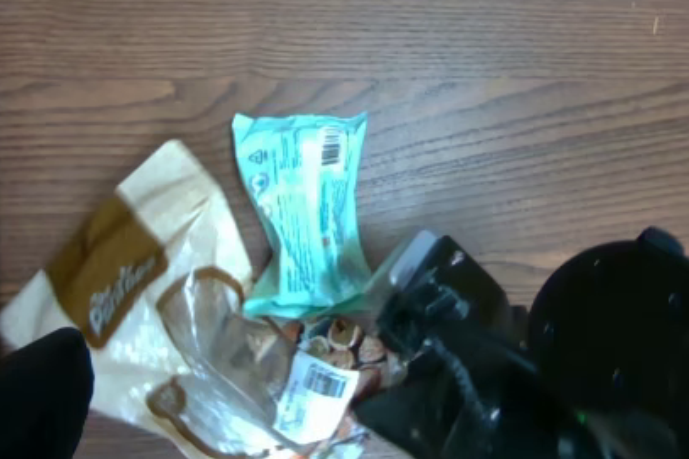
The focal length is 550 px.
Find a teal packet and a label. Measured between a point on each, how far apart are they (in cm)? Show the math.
Teal packet: at (297, 153), depth: about 33.5 cm
Label: at (320, 390), depth: about 30.7 cm
Gap in the image plane: about 13.4 cm
Depth gap = 33.5 - 30.7 = 2.8 cm
Distance = sqrt(gap in the image plane^2 + depth gap^2) = sqrt(13.4^2 + 2.8^2) = 13.7 cm
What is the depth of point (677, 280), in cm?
16.0
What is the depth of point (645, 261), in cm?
17.0
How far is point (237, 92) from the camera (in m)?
0.357
